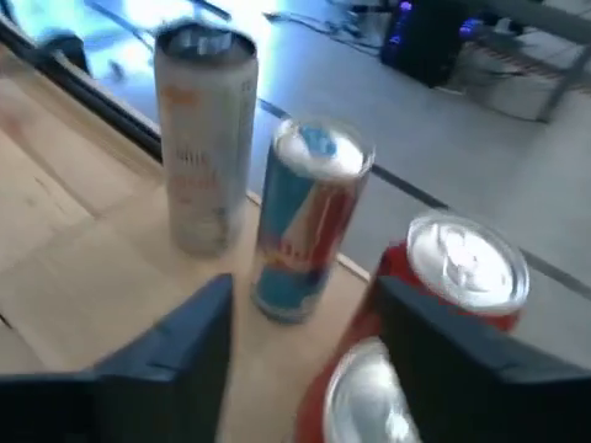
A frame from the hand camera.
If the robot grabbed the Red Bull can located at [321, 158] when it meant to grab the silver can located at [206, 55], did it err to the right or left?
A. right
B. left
A

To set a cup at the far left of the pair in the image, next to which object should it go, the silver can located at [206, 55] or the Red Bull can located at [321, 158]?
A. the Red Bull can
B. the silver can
B

